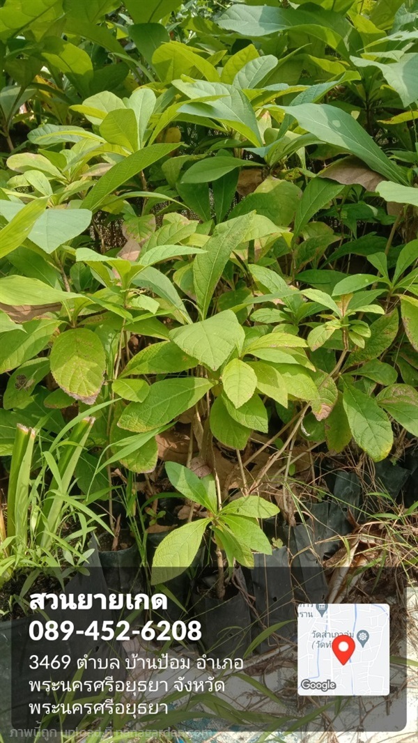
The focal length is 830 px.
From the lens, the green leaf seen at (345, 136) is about 1.3 m away.
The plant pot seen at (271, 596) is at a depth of 1.4 m.
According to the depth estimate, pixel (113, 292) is 1.2 m from the camera.
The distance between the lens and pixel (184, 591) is 1.4 m.
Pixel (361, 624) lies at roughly 1.3 m from the camera.
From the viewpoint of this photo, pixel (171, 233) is 1.3 m away.
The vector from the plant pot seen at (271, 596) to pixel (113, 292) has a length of 0.6 m.
